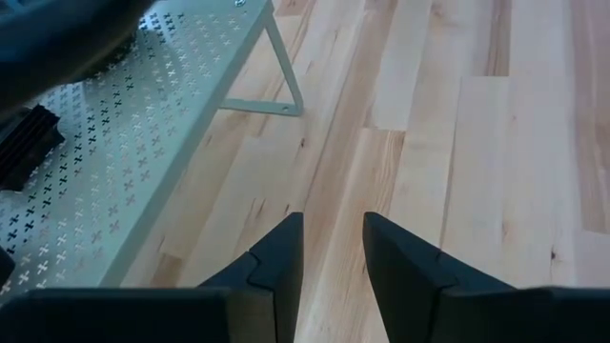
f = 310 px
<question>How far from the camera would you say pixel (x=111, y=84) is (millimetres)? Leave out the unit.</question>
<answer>233</answer>
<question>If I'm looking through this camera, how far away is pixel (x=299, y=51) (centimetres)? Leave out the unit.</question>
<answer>40.5</answer>
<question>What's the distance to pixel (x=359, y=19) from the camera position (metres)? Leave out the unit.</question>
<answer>0.407</answer>
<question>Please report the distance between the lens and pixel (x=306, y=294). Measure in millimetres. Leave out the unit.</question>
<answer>255</answer>
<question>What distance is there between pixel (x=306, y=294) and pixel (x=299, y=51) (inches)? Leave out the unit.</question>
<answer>11.8</answer>
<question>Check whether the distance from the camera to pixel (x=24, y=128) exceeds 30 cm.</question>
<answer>No.</answer>
